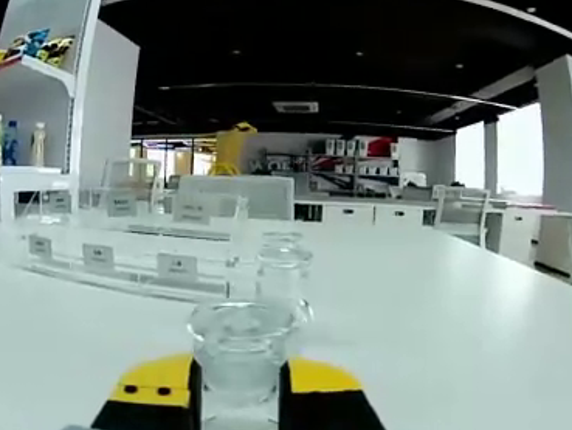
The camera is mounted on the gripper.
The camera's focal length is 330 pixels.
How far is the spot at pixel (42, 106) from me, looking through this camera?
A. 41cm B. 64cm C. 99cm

C.

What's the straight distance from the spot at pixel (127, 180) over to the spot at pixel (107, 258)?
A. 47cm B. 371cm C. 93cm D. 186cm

D.

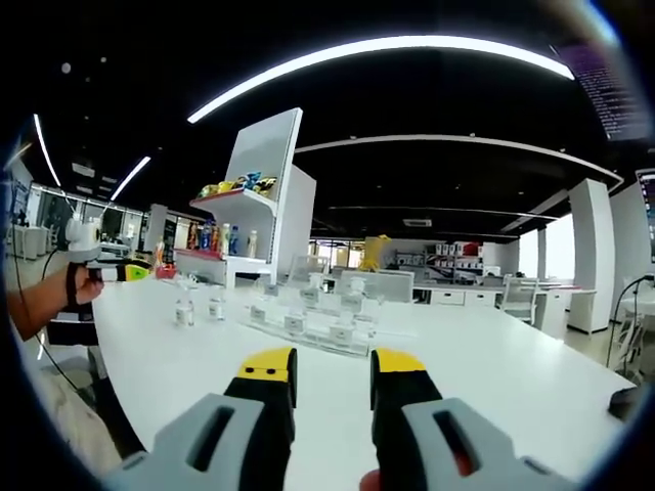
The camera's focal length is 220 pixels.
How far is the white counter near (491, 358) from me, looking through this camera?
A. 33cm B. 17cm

A.

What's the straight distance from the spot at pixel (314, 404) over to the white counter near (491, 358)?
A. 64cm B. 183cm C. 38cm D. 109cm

C.

